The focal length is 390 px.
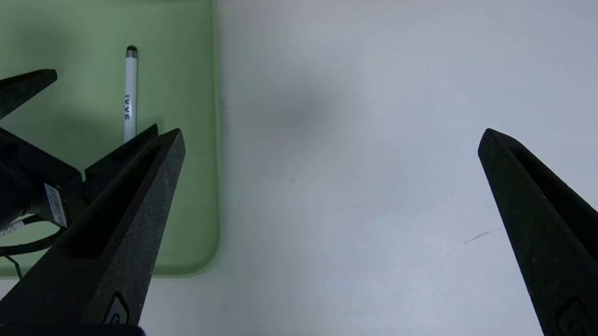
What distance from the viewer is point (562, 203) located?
3.44 inches

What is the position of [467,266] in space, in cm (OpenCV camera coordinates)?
(13.1, 7.7, 30.4)

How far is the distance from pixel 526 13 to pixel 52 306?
35.7 centimetres

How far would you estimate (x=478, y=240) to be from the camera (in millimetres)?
303

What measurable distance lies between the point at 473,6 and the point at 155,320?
36.6 centimetres

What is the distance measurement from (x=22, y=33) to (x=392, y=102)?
32.6 cm

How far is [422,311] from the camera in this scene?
307mm

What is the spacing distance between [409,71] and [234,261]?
0.210 meters

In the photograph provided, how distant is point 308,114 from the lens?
315mm

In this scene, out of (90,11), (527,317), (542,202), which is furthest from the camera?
(90,11)

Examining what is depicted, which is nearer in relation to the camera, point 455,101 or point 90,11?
point 455,101

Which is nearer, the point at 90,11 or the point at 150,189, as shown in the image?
the point at 150,189

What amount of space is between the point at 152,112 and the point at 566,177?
33.6 cm

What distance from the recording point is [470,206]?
30.4 cm

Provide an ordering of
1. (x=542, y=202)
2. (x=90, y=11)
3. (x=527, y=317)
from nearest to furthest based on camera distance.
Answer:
(x=542, y=202), (x=527, y=317), (x=90, y=11)

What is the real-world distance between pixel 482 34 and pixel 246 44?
0.624ft

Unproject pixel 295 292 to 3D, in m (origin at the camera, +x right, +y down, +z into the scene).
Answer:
(-0.003, 0.101, 0.315)

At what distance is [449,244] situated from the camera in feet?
1.002

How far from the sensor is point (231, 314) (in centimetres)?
32.0

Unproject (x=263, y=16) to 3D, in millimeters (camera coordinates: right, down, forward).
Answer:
(-30, -126, 319)

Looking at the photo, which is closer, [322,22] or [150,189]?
[150,189]

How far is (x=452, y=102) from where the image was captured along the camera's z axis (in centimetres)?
30.6

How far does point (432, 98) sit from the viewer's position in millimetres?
307
